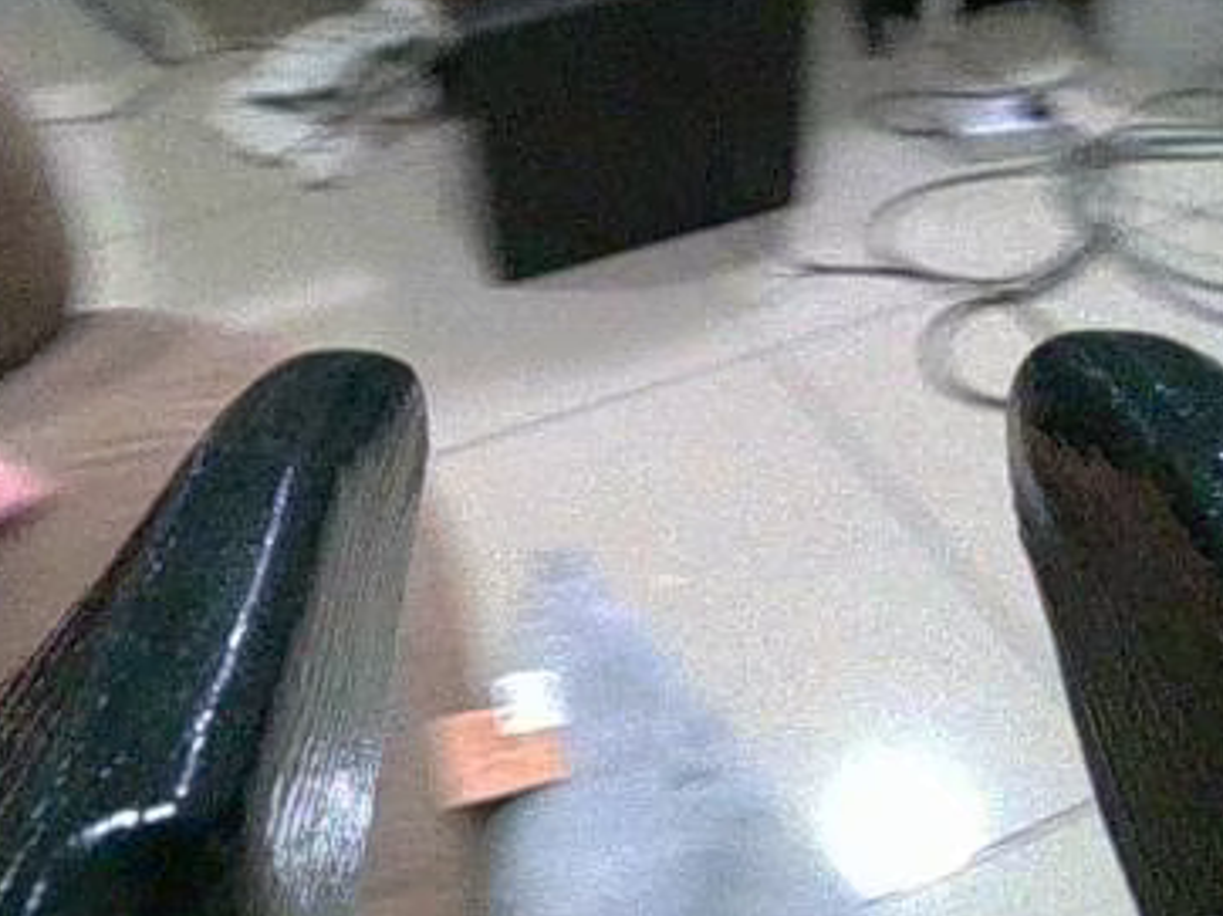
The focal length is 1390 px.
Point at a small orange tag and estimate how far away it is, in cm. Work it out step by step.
Position in the image: (481, 765)
Edge pixels: (435, 764), (561, 743)
Size in the image = sqrt((561 - 435)^2 + (764 - 743)^2) = 128 px
Real size: about 5.6 cm
Distance = focal length * real size / size in the image = 1390 * 5.6 / 128 = 60.8 cm
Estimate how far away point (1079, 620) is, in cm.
9.4
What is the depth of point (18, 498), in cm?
71.1
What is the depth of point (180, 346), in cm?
86.7
